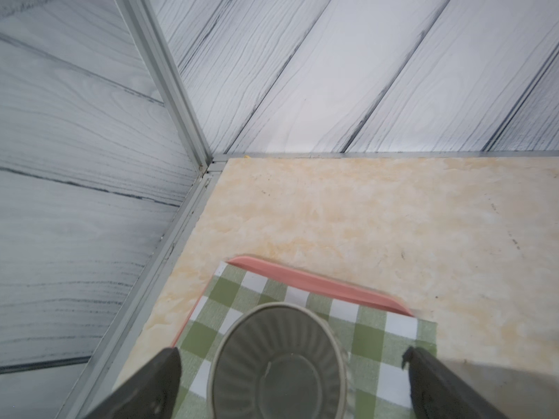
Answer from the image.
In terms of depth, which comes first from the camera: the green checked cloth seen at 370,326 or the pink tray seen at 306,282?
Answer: green checked cloth
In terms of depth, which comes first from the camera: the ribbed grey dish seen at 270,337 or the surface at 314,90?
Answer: ribbed grey dish seen at 270,337
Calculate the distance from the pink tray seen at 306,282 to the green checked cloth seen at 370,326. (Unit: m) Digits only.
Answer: 0.072
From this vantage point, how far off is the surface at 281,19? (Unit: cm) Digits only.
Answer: 33.4
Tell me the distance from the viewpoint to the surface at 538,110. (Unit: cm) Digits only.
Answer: 33.4
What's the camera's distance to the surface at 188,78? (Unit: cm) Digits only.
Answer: 41.1
